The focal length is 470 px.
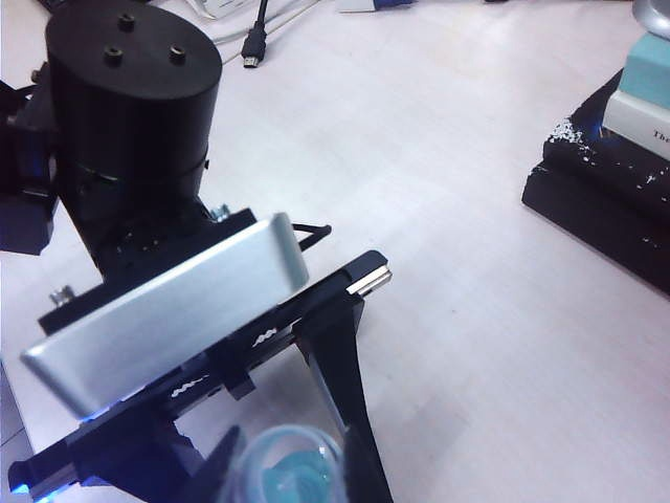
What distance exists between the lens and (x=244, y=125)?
0.42m

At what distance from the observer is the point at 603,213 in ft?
0.87

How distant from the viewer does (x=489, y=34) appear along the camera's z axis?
0.42 metres

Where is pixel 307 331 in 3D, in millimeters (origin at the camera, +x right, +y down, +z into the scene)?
(-14, 33, 190)

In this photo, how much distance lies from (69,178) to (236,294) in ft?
0.35

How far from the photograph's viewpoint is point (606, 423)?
232mm

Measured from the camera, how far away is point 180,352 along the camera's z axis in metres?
0.12

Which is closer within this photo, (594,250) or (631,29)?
(594,250)

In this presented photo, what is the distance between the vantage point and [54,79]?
151mm

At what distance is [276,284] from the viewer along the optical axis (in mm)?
121

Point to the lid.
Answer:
[285, 461]

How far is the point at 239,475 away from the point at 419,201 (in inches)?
10.28

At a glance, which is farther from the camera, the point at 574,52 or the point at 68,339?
the point at 574,52

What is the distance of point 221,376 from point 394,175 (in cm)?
20.8

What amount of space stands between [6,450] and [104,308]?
0.868 feet

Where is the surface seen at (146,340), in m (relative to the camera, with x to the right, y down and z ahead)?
(-0.045, 0.021, 0.110)

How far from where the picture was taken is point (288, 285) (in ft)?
0.40

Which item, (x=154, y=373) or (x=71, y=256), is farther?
(x=71, y=256)
